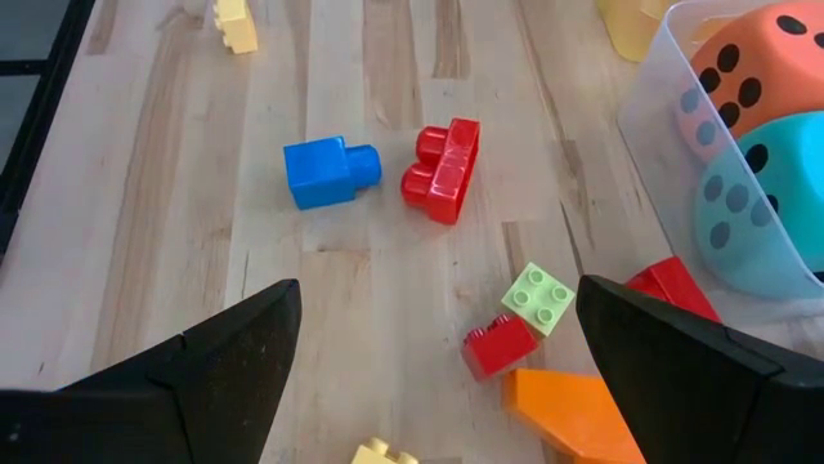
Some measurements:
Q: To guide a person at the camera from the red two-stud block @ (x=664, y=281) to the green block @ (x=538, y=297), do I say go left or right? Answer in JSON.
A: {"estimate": "left"}
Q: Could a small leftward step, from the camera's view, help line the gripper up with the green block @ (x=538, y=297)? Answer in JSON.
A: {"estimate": "no"}
